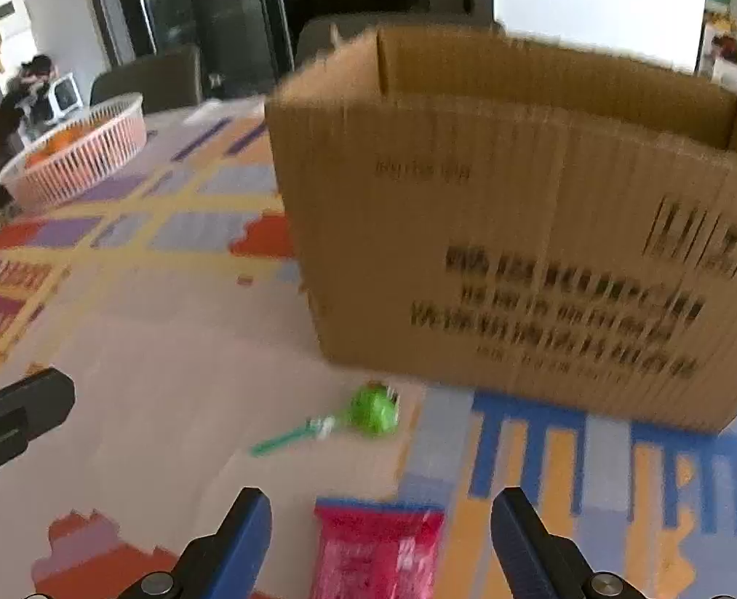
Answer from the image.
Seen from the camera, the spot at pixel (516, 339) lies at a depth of 0.19m.
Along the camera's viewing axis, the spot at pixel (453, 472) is 0.20m out.
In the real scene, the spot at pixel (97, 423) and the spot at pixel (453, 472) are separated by 0.22m, point to point.
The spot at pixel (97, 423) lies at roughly 0.24m from the camera.
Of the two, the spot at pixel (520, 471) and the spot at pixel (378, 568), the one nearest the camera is the spot at pixel (378, 568).
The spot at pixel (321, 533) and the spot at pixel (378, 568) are 0.03m apart.
